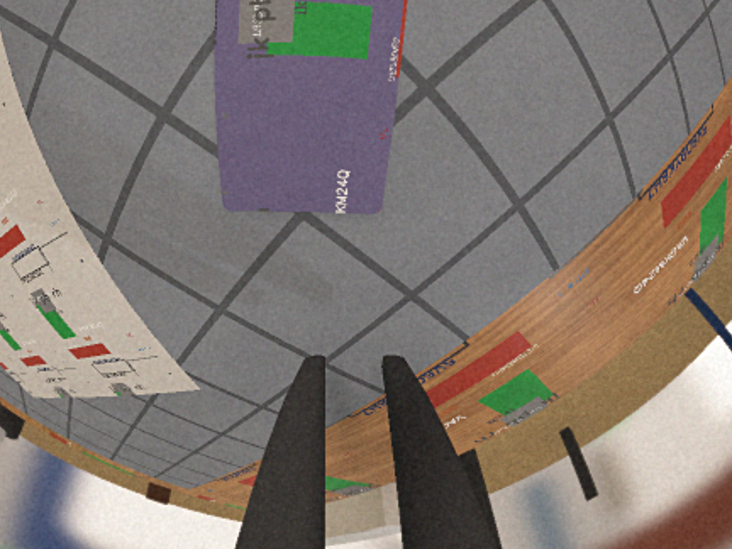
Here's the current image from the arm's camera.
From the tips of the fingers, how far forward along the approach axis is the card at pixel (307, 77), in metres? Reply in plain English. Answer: The approach-axis offset between the TCP and the card at pixel (307, 77) is 0.02m.
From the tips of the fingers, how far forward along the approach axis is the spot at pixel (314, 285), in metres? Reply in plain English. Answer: The approach-axis offset between the TCP and the spot at pixel (314, 285) is 0.02m.
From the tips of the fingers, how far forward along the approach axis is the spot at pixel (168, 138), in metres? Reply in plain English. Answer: The approach-axis offset between the TCP and the spot at pixel (168, 138) is 0.02m.
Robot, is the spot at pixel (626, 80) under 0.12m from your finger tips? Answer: Nope.
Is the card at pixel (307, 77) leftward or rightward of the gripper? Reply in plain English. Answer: Relative to my fingers, the card at pixel (307, 77) is on my left.
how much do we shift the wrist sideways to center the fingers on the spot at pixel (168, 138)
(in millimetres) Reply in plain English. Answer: The TCP must translate sideways to align with the spot at pixel (168, 138), by 60mm left.
